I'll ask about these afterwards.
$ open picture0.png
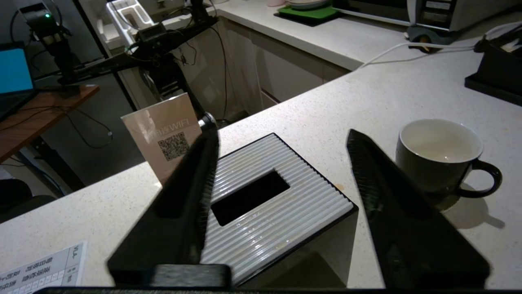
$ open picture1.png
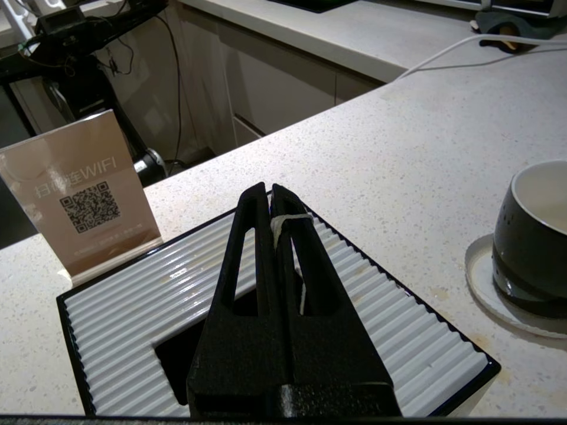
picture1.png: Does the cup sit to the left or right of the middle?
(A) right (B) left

A

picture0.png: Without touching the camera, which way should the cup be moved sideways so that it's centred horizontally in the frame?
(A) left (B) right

A

